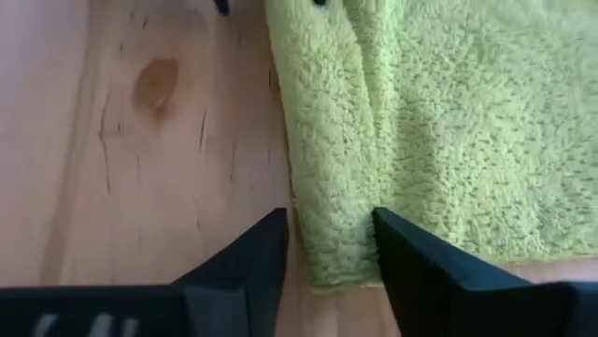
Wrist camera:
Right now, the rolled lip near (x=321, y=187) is 1.5 cm from the gripper tips.
